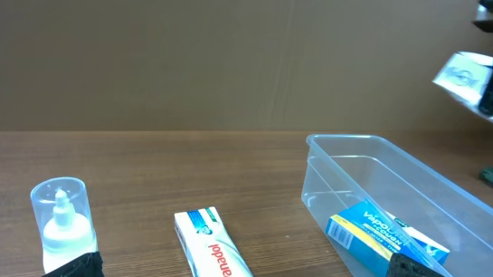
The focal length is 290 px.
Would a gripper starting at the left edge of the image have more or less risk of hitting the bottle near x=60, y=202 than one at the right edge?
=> more
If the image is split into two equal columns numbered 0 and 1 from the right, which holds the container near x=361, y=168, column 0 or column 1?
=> column 0
